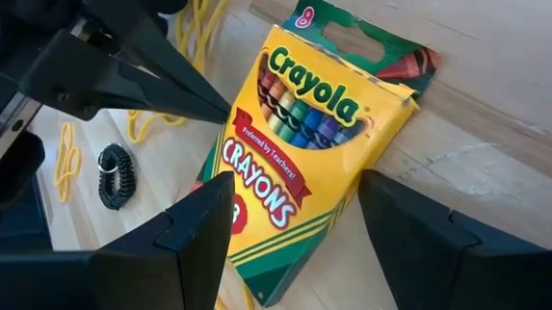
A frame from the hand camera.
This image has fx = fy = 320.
The depth at the crayon box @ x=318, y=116 is 11.9 centimetres.
You point straight at the crayon box after moving 0.6 centimetres to the right and 2.0 centimetres up.
